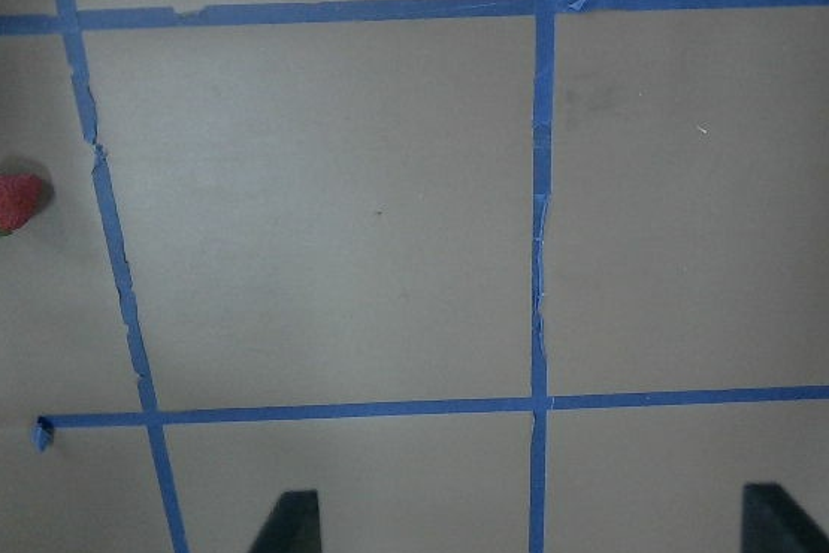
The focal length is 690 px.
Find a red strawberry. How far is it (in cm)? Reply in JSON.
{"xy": [15, 190], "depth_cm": 36.2}
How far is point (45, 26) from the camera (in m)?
0.352
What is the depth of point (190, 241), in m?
0.394
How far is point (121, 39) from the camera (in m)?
0.355
